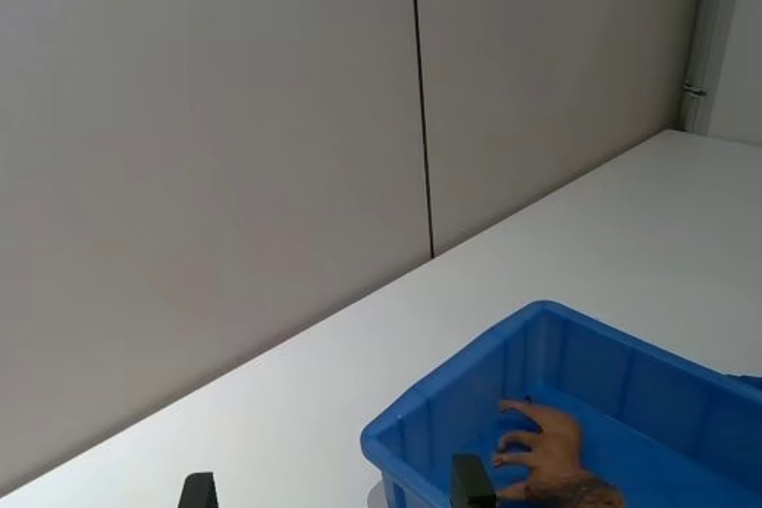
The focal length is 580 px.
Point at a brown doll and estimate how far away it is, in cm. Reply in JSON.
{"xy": [588, 502], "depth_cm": 30.7}
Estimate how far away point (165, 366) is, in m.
0.46
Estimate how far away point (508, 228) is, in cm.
61.8
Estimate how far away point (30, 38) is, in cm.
32.7
